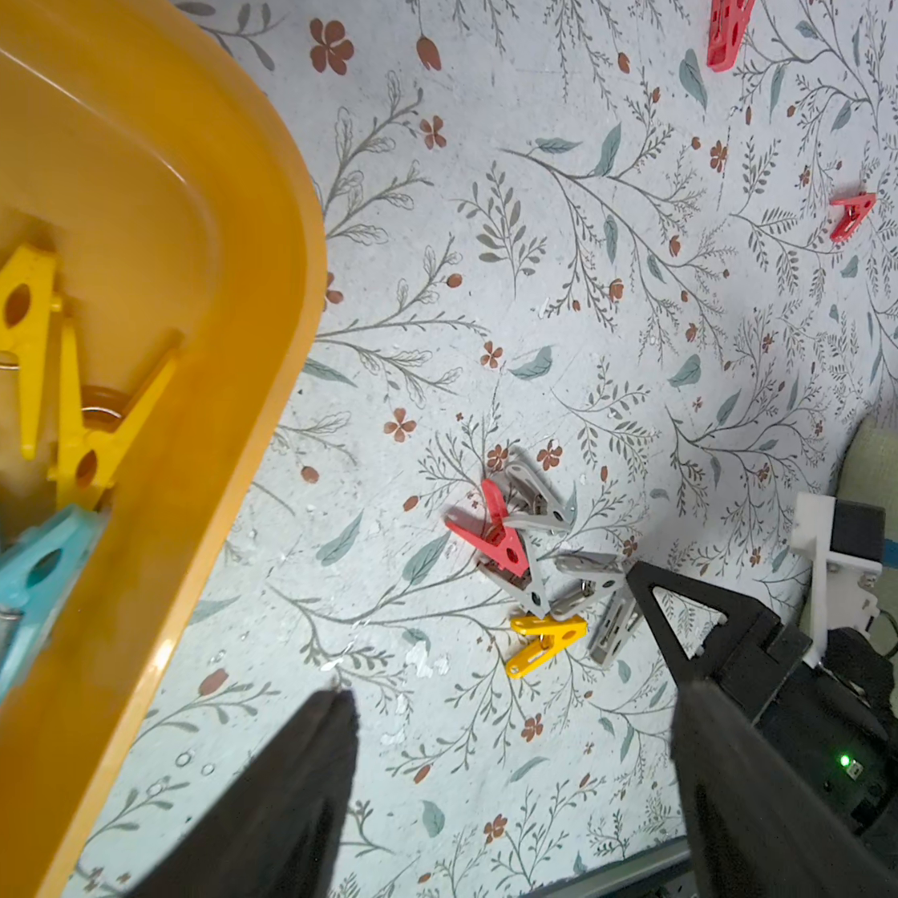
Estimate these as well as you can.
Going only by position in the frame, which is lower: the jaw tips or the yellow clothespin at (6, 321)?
The jaw tips are lower in the frame.
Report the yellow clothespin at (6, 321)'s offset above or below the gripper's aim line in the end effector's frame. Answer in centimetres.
Move 4.3 centimetres up.
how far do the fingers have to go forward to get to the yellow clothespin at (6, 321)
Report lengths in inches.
About 3.1 inches along the axis.
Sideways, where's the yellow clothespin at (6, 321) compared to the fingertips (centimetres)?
14.1 centimetres left.
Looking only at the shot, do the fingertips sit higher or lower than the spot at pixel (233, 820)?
The fingertips are higher in the shot.
